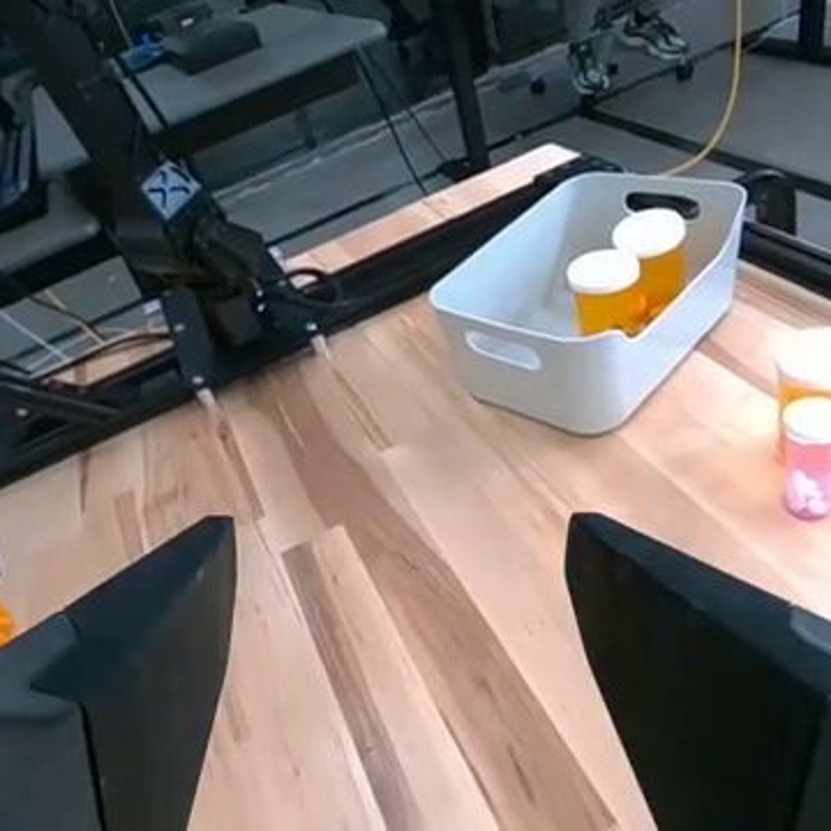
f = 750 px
**Question:** need width of the white bin at (573, 379)
**Answer:** 22.1 centimetres.

**Question:** Along the viewing direction, how far away is the white bin at (573, 379)?
**Answer:** 44.4 centimetres.

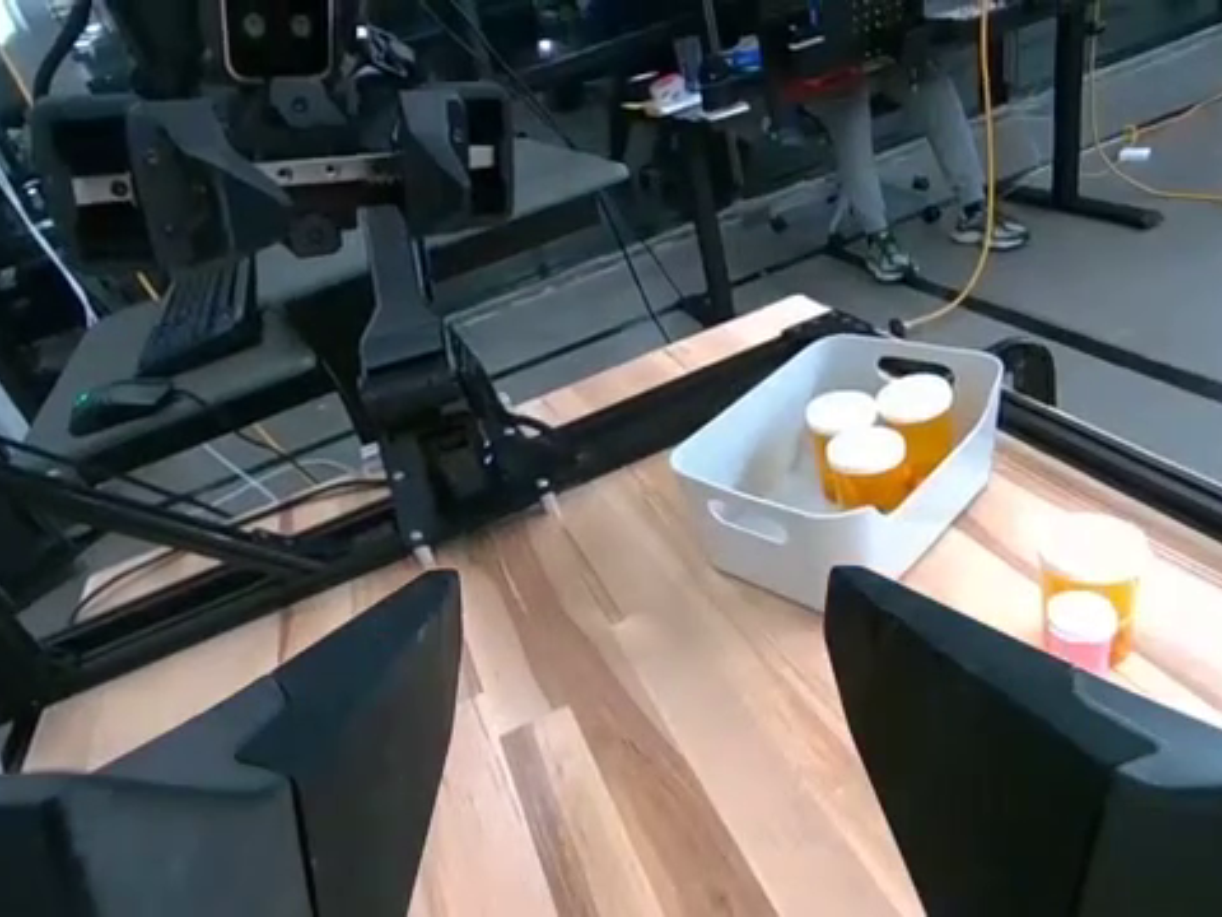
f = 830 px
**Question:** Along the viewing direction, how far away is the white bin at (777, 536)?
**Answer:** 47.1 centimetres.

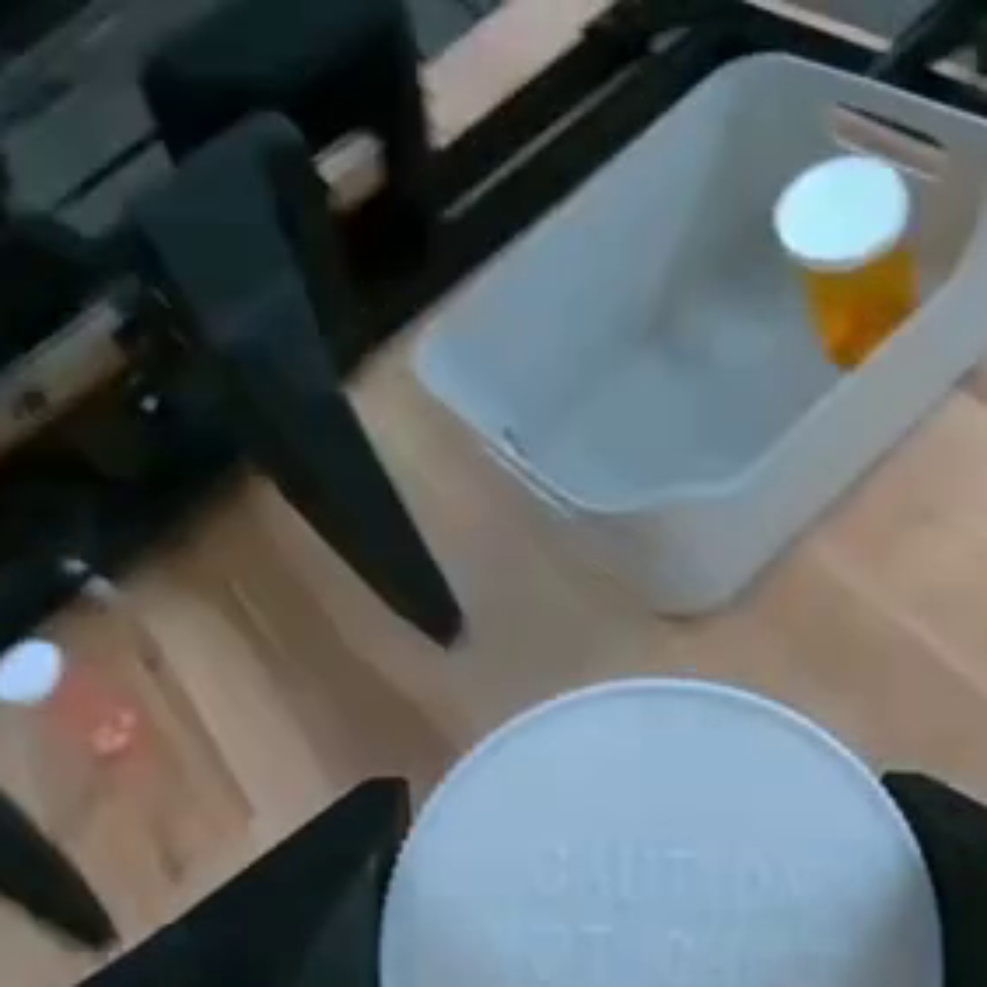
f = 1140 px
**Question:** Along the viewing direction, how far away is the white cap at (845, 204)?
**Answer:** 40.2 centimetres.

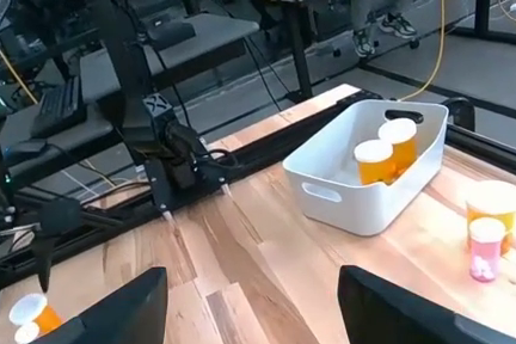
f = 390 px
**Question:** Along the viewing direction, how far away is the white cap at (374, 151)?
**Answer:** 48.9 centimetres.

